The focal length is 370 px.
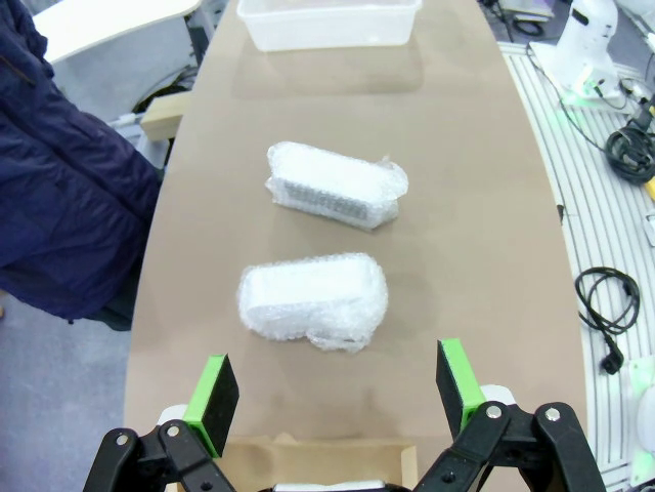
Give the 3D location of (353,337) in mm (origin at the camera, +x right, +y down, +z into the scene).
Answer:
(24, 86, 369)

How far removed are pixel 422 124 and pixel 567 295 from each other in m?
0.332

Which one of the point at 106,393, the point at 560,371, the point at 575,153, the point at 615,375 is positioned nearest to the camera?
the point at 560,371

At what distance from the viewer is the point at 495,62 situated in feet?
1.956

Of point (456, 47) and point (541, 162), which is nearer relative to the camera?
point (541, 162)

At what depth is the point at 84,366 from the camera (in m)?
1.407

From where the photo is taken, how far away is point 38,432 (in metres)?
1.284

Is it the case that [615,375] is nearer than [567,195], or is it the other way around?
[615,375]

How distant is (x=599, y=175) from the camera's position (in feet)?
2.098

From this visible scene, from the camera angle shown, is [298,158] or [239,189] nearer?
[298,158]

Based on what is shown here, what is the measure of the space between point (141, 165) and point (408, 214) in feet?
1.637

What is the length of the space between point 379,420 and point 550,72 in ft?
2.926

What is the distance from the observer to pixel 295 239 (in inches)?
19.12

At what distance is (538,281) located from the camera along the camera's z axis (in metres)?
0.435

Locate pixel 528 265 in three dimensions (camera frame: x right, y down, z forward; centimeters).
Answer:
(26.2, 1.8, 44.4)

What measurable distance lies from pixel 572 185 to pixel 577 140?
0.136 m

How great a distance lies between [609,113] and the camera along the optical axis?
69.9cm

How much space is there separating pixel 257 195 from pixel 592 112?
0.805 metres

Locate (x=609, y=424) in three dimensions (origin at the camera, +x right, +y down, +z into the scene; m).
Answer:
(0.479, 0.295, 0.458)

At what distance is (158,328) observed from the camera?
453mm

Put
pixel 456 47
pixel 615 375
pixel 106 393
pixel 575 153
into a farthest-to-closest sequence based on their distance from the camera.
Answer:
pixel 106 393 > pixel 575 153 > pixel 456 47 > pixel 615 375

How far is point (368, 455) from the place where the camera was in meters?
0.370

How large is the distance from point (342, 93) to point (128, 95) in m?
2.041
